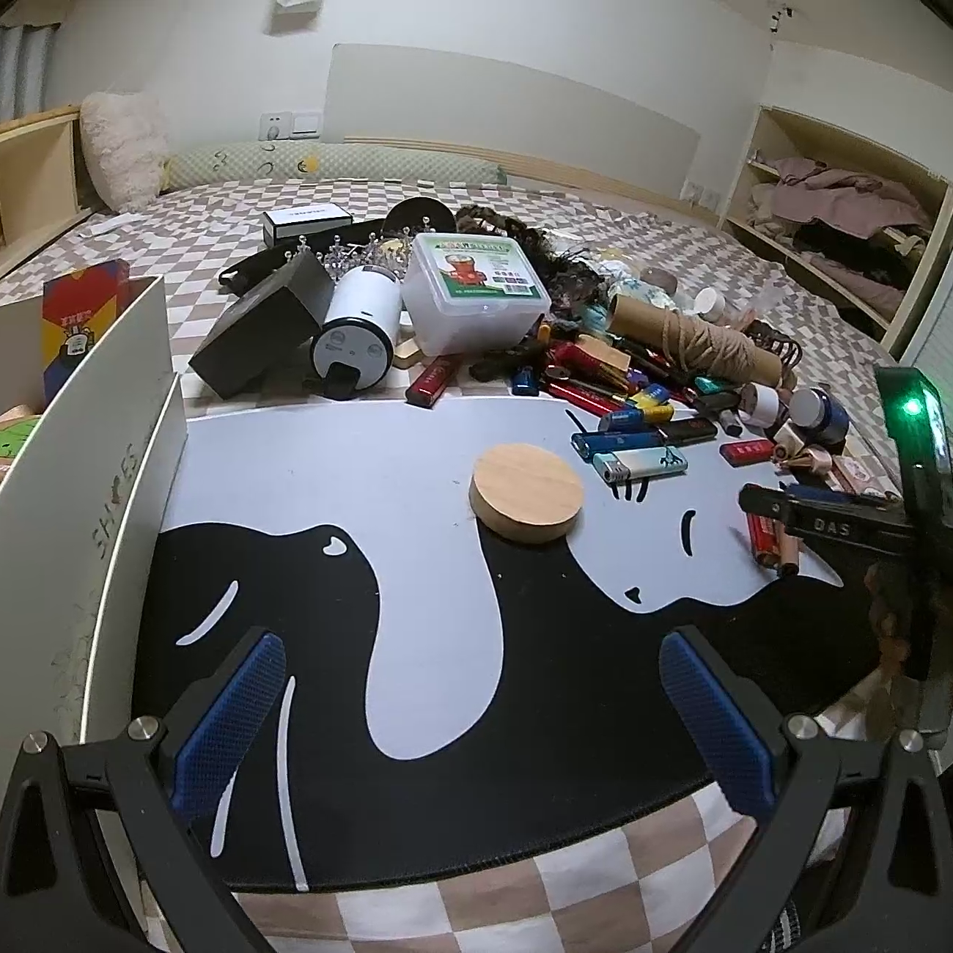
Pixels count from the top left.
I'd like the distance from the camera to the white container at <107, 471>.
about 14.9 centimetres
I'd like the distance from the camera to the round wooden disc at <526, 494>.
about 25.5 centimetres
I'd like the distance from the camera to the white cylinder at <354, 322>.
about 29.1 centimetres
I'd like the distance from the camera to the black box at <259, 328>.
about 27.0 centimetres
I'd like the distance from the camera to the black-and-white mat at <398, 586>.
about 22.0 centimetres
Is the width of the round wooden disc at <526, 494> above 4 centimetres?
yes
